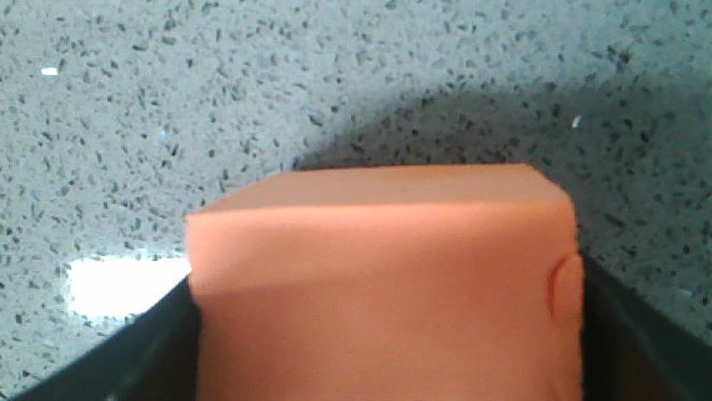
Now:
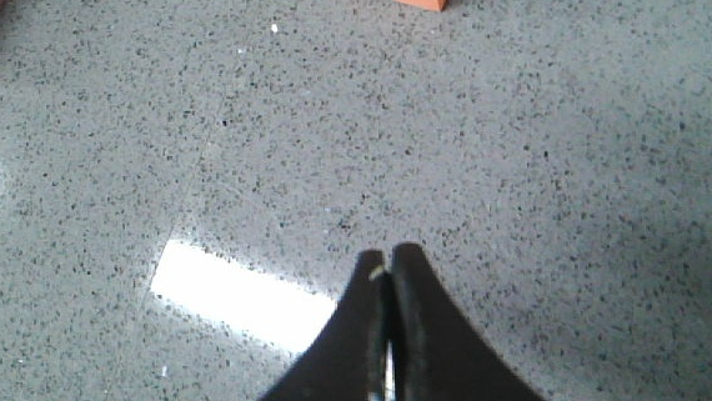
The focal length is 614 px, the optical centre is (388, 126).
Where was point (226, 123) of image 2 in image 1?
out of view
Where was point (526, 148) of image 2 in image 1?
out of view
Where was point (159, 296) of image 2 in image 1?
out of view
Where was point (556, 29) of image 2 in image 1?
out of view
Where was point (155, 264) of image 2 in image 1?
out of view
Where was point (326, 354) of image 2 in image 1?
on the gripper
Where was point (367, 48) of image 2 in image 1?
out of view
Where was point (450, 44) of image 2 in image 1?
out of view
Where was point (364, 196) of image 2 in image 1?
out of view
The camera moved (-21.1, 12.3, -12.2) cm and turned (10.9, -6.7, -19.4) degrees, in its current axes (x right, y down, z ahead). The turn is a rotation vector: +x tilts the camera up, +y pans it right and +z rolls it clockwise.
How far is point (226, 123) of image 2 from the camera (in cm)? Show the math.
Same point in image 1: out of view, so can't triangulate
Depth ~ 31.6 cm
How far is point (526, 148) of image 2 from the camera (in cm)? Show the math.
Same point in image 1: out of view, so can't triangulate
Depth ~ 28.4 cm
